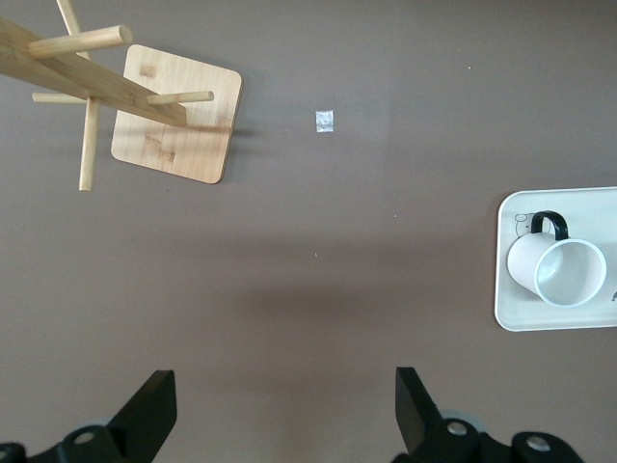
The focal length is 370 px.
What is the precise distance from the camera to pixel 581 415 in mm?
617

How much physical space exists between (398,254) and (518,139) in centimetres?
24.0

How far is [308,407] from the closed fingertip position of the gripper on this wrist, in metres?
0.50

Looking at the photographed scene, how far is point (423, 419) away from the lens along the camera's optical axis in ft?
0.37

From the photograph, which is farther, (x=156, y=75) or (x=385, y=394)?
(x=385, y=394)

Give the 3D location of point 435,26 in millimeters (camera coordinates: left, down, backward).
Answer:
(-172, -290, -514)

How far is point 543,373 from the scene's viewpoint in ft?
1.98

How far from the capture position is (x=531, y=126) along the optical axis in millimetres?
538

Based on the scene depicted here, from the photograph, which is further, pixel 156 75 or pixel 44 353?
pixel 44 353

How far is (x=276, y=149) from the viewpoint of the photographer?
542 millimetres

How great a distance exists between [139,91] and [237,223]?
233 mm

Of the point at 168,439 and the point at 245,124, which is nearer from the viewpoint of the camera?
the point at 245,124

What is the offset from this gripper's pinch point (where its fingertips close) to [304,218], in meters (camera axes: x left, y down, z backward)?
(0.001, -0.088, -0.395)

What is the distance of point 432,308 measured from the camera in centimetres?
58.4

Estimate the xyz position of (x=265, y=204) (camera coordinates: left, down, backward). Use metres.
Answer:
(0.068, -0.046, -0.556)

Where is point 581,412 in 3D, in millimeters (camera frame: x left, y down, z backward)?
(-449, 293, -616)

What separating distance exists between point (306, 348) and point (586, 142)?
0.52m

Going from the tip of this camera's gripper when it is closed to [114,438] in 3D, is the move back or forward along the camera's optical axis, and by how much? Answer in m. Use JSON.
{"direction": "back", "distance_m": 0.056}

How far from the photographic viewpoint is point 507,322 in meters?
0.58

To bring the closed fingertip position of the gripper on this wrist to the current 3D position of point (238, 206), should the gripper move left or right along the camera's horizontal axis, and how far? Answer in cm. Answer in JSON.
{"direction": "left", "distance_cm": 9.8}

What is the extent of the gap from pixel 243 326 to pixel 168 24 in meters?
0.45

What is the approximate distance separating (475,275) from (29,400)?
749mm

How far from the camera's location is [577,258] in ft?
1.75

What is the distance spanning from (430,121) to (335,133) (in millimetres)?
139

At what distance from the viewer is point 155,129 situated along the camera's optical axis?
0.53 m

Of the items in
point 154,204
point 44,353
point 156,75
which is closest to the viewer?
point 156,75

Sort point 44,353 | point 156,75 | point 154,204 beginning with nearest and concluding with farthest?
point 156,75 → point 154,204 → point 44,353
